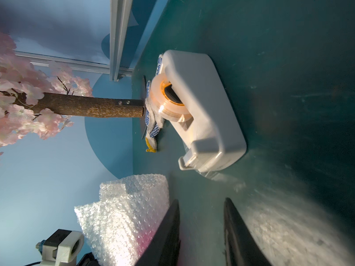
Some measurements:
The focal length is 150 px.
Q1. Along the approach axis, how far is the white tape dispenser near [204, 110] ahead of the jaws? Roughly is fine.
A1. 5 cm.

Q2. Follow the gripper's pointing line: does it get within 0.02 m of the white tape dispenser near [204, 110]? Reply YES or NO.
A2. NO.

